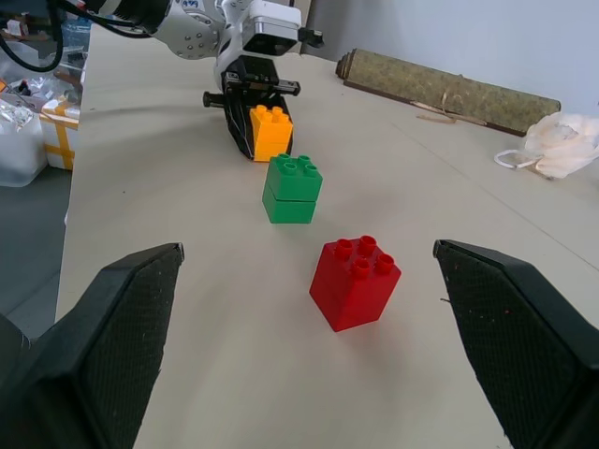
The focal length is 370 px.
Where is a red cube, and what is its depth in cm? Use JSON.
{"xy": [357, 276], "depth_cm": 17.8}
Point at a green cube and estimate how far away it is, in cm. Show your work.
Pixel: (294, 180)
Edges: (267, 175), (321, 180)
Span in the image = sqrt((321 - 267)^2 + (180 - 175)^2) = 54 px
True span ≈ 4.0 cm
Depth = focal length * true span / span in the image = 370 * 4.0 / 54 = 27.4 cm
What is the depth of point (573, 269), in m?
0.295
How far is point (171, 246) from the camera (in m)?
0.091
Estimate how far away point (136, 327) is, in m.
0.073
